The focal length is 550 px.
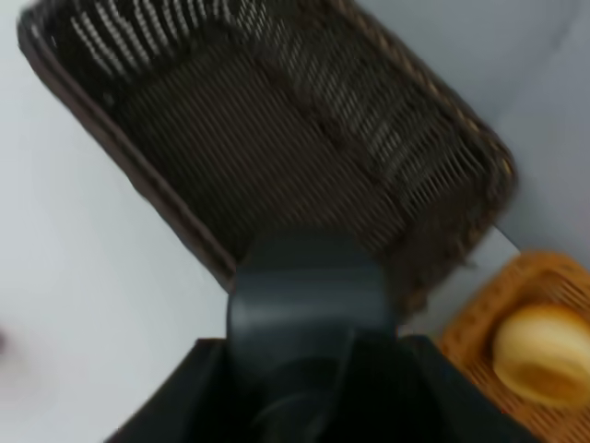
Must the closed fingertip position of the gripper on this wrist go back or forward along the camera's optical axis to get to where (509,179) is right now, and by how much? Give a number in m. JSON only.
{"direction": "forward", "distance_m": 0.235}

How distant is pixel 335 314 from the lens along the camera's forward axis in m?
0.103

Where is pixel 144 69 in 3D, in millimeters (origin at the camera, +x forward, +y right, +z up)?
(460, -123, 128)

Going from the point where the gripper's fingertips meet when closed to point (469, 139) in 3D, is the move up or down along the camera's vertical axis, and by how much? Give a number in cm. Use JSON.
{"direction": "up", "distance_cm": 8.7}

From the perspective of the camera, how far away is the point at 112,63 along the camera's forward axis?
1.431 ft

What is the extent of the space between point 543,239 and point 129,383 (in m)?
0.318

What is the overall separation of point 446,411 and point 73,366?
1.137 ft

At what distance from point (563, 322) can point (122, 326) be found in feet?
0.955

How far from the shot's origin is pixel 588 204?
376 millimetres

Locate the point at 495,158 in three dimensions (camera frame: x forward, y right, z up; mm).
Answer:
(364, 132, 44)

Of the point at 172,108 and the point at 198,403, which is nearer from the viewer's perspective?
the point at 198,403

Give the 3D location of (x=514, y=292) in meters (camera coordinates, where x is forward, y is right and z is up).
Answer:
(0.362, 0.143, -0.043)

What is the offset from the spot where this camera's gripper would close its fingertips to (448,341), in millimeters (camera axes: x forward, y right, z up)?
(244, 96, -45)

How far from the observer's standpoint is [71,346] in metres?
0.384

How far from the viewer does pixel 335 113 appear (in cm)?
45.9

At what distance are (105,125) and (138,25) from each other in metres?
0.120

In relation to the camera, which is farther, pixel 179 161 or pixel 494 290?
pixel 179 161

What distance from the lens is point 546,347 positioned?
34.3 cm

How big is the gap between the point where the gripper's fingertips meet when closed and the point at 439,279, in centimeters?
24.1

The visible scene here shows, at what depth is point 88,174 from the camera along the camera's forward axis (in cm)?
42.7

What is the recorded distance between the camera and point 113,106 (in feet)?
1.470

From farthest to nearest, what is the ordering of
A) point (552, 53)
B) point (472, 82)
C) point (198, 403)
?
1. point (472, 82)
2. point (552, 53)
3. point (198, 403)

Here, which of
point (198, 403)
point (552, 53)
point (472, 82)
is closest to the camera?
point (198, 403)

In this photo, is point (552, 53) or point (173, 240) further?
point (173, 240)

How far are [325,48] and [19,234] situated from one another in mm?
264

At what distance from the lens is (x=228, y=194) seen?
0.436 m

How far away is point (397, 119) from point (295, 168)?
91mm
